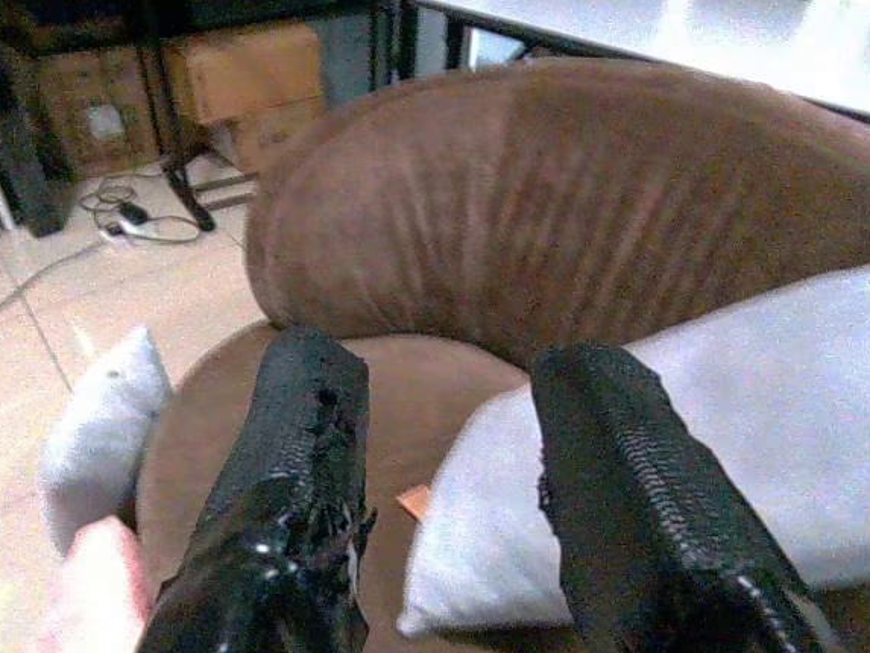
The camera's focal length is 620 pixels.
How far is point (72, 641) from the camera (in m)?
0.59
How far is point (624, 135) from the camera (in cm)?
69.4
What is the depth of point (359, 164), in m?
0.77
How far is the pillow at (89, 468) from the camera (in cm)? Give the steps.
Real size ≈ 29.4 cm
Edge pixels: (60, 552), (139, 327)
Size in the image = √((139 - 60)² + (552 - 327)²) = 238 px
Distance = focal length · real size / size in the image = 620 · 29.4 / 238 = 76.6 cm
